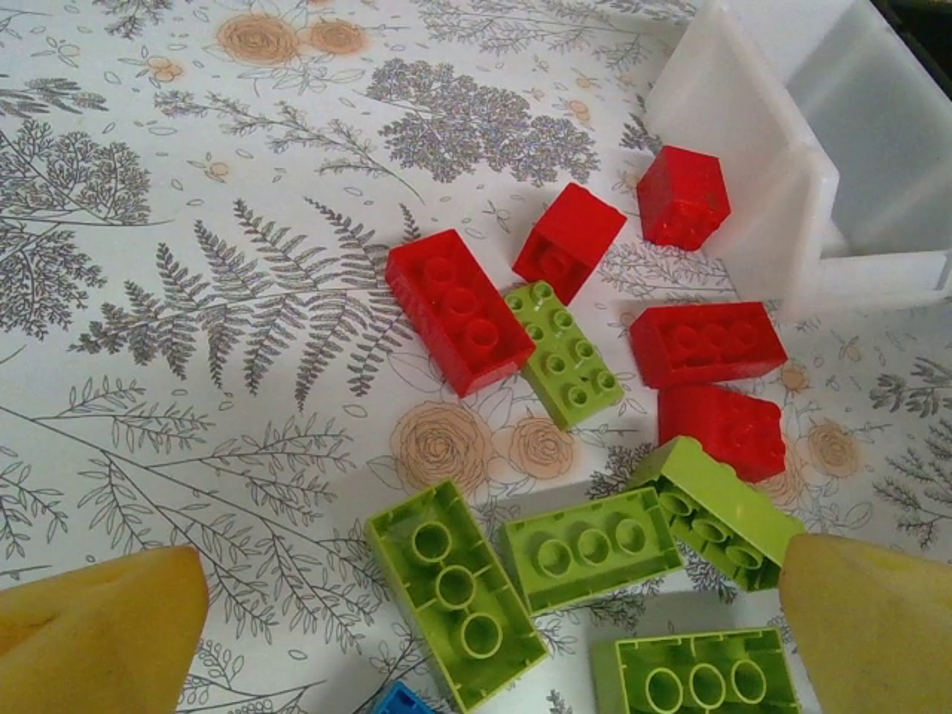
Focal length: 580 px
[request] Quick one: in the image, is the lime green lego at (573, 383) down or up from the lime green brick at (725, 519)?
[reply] up
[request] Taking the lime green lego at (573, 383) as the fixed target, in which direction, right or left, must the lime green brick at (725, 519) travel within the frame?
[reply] left
